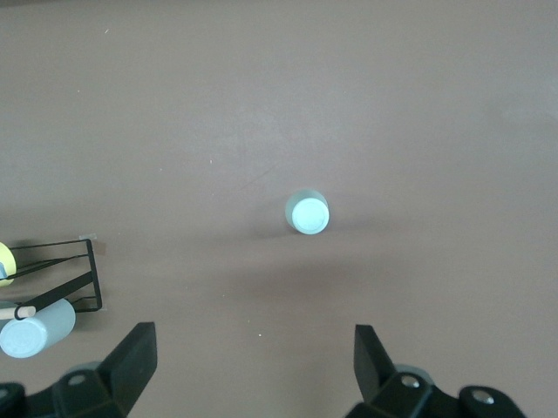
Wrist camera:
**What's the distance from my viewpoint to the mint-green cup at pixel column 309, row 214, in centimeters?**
Roughly 50 cm.

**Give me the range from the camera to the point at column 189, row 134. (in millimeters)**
579 mm, roughly.

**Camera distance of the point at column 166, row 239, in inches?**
24 in from the camera.

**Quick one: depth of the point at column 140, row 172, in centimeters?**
Estimated at 59 cm.

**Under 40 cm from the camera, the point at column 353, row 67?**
no

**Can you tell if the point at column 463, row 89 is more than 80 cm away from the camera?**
no

